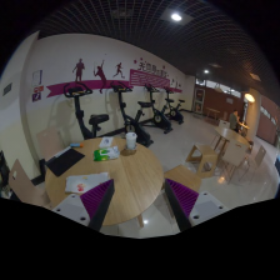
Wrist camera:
Which is at less depth: the round wooden table at pixel (135, 185) or the spot at pixel (161, 221)?

The round wooden table at pixel (135, 185).

Give the 3D distance separating the spot at pixel (161, 221) and the round wooden table at pixel (135, 185).

Approx. 88 centimetres.

What's the distance to the spot at pixel (228, 119) from the camera position?

Approx. 559 centimetres.

The spot at pixel (193, 109) and the spot at pixel (168, 159): which of them is farther from the lens?

The spot at pixel (193, 109).

Give the depth of the spot at pixel (123, 75) relative to the camera.

Approx. 258 centimetres.

